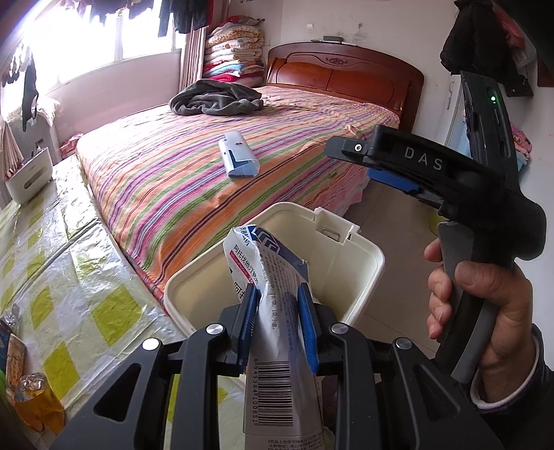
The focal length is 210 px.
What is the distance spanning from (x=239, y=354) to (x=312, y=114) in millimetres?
986

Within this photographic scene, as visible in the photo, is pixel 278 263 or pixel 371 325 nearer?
pixel 278 263

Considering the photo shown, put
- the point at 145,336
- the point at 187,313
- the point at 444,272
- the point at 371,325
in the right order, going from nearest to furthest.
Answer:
1. the point at 444,272
2. the point at 145,336
3. the point at 187,313
4. the point at 371,325

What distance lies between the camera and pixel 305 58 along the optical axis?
5.443ft

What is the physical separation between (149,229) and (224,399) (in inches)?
9.55

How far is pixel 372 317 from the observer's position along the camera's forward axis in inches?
27.41

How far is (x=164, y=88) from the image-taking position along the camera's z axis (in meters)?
1.950

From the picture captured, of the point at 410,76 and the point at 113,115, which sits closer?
the point at 410,76

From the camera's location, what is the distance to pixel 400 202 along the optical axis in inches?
51.68

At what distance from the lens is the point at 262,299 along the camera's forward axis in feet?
0.339

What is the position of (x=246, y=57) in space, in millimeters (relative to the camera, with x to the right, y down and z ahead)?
(-362, -2080, 1818)

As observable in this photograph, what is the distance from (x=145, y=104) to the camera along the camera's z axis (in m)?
1.884

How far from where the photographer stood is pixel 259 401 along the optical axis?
0.067 meters

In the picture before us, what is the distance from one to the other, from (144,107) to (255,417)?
2971 millimetres

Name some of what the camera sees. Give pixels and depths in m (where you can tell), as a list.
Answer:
- bin [366, 277]
- table cover [69, 277]
- bedsheet [173, 180]: 0.335 m
- crushed medicine box [273, 277]: 0.115 m
- grey-green garment [214, 97]: 0.727 m
- headboard [346, 73]: 1.519 m

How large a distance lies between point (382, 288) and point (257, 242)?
0.840 metres

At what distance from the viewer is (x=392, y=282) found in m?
0.819

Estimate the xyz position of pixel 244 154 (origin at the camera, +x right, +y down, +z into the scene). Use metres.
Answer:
(-0.054, -0.136, 0.341)
